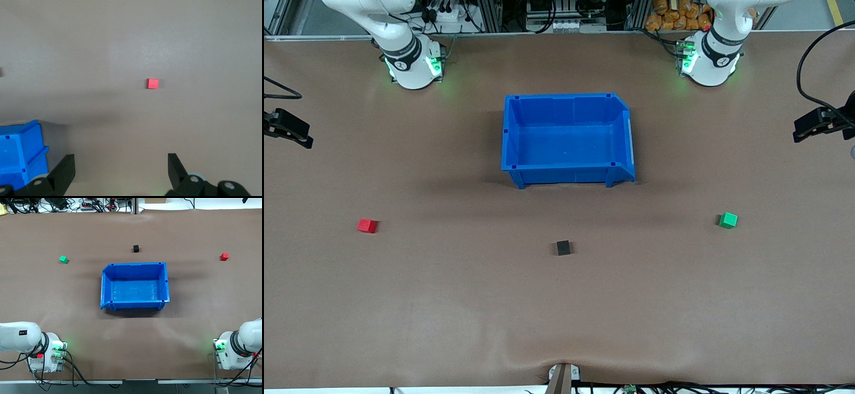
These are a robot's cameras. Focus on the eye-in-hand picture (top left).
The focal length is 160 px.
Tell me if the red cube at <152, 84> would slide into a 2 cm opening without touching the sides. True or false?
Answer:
False.
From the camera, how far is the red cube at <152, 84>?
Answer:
About 58.2 cm.
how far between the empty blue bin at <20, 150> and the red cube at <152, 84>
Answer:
About 48.4 cm.
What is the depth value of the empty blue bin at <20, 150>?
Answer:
About 48.8 cm.
